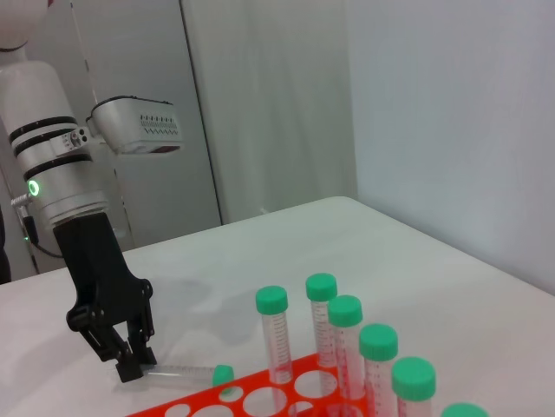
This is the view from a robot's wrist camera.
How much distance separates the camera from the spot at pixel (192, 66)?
Estimated at 2100 mm.
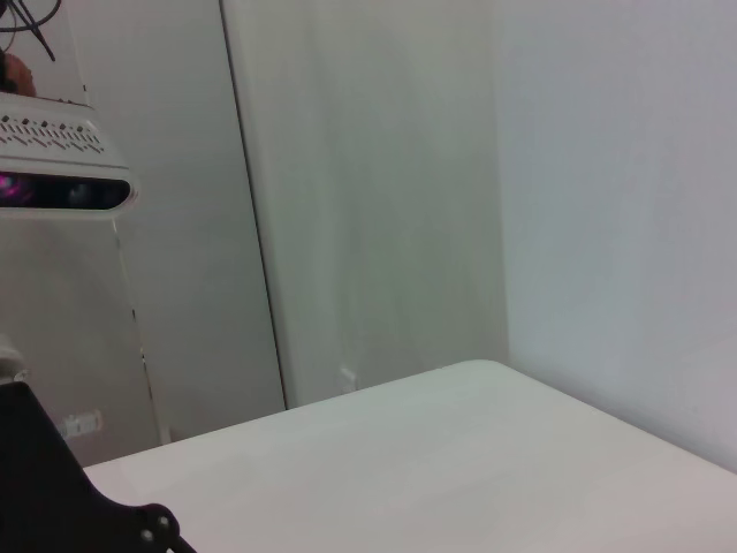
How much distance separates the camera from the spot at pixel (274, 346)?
Estimated at 2179 mm.
